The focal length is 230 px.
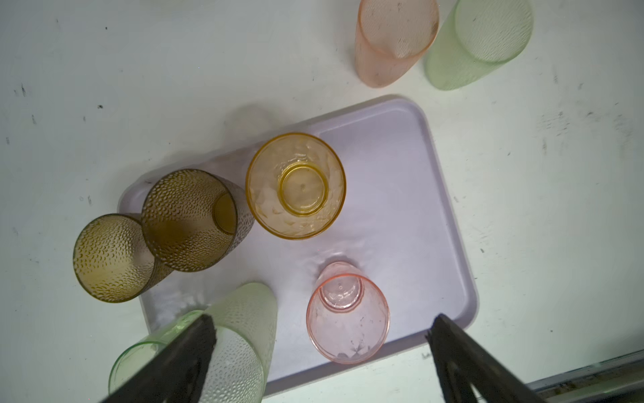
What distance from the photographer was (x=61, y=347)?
0.909 feet

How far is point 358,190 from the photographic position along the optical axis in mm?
278

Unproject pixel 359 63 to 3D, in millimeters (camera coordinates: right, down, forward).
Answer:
(44, -139, 251)

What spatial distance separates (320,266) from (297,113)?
0.179m

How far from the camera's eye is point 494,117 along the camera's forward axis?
28.2cm

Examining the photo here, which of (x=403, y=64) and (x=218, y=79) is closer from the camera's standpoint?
(x=403, y=64)

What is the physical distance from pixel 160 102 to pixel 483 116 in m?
0.403

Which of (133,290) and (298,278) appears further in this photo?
(298,278)

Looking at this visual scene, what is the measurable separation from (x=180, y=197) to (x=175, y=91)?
0.488ft

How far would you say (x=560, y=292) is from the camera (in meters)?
0.280

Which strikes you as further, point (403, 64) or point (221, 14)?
point (221, 14)

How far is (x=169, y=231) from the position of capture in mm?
205

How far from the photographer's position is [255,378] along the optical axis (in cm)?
16.2

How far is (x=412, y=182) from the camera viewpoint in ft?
0.911

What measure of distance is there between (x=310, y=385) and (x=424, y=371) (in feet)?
0.464

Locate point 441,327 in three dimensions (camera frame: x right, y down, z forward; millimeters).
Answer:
(47, 47, 87)

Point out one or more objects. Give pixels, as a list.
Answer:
- amber glass (296, 185)

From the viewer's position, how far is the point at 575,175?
0.281 m
